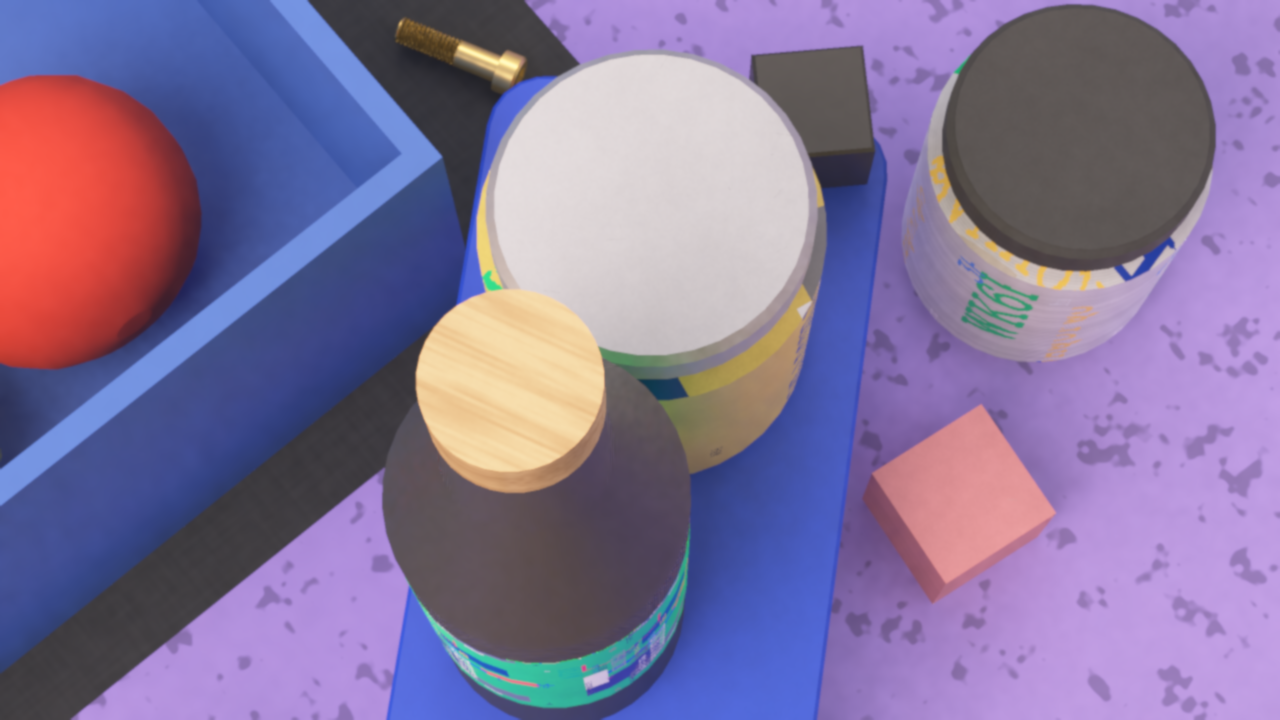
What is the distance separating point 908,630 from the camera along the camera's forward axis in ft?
2.36

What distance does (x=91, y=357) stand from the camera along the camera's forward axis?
2.302ft

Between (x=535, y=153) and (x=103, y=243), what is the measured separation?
0.536ft

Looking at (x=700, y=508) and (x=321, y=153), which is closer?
(x=700, y=508)

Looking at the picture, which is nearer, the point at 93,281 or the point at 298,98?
the point at 93,281

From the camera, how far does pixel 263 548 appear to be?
727 mm

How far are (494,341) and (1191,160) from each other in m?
0.28

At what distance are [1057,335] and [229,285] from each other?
23.1cm

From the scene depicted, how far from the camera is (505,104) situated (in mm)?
675

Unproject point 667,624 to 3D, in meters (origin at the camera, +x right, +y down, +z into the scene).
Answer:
(0.006, 0.057, 0.570)

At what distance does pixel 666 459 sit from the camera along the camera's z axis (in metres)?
0.50

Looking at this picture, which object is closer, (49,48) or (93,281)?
(93,281)

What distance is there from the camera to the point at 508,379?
0.42 meters

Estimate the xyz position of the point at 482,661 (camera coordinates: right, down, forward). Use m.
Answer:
(-0.032, 0.062, 0.541)

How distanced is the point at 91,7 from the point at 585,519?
354mm

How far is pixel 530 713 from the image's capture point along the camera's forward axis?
0.62 meters

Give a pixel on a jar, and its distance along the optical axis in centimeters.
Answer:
(666, 233), 55.3 centimeters

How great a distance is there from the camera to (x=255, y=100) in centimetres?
75.5
